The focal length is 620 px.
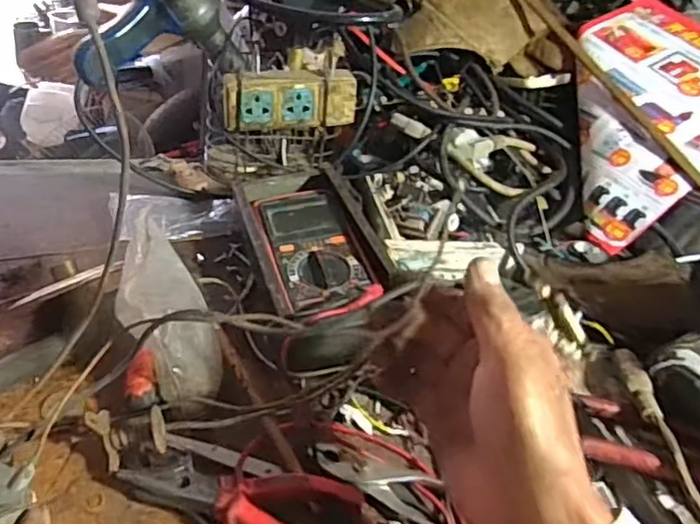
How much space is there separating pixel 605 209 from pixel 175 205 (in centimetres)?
41.4

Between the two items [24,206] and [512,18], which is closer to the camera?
[24,206]

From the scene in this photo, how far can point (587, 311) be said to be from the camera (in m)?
0.57

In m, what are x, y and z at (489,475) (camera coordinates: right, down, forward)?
(0.063, 0.098, 0.336)

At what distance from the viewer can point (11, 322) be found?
0.47 metres

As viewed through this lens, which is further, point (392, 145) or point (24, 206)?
point (392, 145)

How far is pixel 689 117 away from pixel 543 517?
489 millimetres

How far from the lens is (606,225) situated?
62.6 cm

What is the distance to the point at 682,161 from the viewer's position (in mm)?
620

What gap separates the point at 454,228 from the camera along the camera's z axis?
2.057 feet

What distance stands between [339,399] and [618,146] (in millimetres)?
377

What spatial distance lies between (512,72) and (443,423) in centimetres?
47.9

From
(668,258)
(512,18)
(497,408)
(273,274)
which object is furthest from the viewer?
(512,18)

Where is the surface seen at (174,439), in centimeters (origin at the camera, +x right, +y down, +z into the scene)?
(-12.0, 11.6, 42.6)

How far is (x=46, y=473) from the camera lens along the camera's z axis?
1.282 feet

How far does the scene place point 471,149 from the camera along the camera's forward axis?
2.142 feet

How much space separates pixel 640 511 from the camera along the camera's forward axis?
18.60 inches

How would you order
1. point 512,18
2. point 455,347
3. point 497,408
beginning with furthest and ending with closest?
point 512,18 → point 455,347 → point 497,408

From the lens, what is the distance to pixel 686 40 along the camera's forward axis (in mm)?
719

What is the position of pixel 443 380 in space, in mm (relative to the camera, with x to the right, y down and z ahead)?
(51, 66, 399)

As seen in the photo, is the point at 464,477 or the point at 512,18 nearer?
the point at 464,477

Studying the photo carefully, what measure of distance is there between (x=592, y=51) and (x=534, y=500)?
0.54 m

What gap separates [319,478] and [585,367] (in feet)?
0.79
